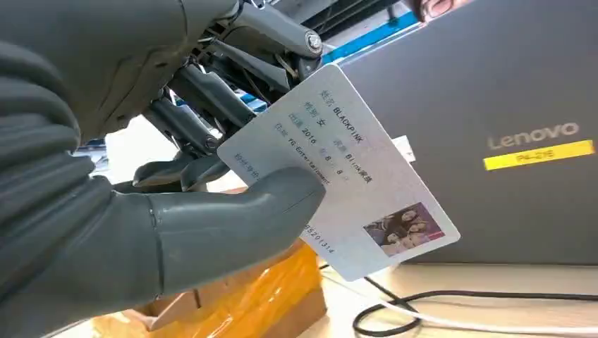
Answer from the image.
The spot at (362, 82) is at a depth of 30.9 centimeters.
